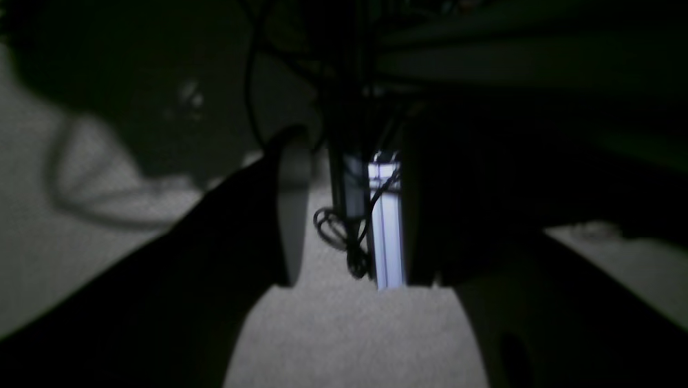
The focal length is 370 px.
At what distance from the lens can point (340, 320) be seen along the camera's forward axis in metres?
0.738

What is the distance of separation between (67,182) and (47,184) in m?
0.031

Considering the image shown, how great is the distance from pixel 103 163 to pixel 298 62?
359mm

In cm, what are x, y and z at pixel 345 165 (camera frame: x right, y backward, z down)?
(0.3, -60.5, -4.7)

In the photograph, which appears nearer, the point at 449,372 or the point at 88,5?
the point at 88,5

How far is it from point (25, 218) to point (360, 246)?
56.2 centimetres

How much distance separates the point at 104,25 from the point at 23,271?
0.443m

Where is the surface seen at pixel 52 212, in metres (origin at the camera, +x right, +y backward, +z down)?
(-0.483, -0.648, 0.030)

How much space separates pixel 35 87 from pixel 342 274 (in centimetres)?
58.0

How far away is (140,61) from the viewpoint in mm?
589

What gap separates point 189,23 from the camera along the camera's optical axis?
0.577 metres

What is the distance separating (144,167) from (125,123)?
7.5 centimetres

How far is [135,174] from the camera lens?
25.13 inches

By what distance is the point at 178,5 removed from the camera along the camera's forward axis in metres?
0.570

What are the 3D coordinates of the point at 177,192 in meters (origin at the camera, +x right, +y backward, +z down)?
(-0.282, -0.653, -0.003)

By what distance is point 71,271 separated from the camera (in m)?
0.683

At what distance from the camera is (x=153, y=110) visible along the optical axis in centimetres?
61.1

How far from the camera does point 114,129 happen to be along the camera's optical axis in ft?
2.021

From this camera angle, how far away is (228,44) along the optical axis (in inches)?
23.19

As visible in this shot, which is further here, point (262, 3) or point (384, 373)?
point (384, 373)

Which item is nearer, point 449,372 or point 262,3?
point 262,3
